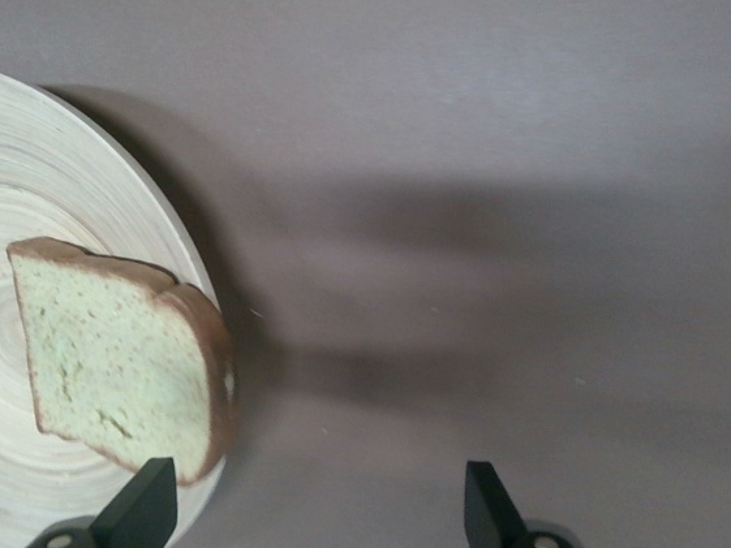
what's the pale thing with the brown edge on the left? a slice of bread
Which is nearest the camera out of the spot at (318,189) and the spot at (534,37)? The spot at (534,37).
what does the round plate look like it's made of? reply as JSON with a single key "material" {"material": "wood or bamboo"}
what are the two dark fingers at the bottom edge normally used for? gripping objects
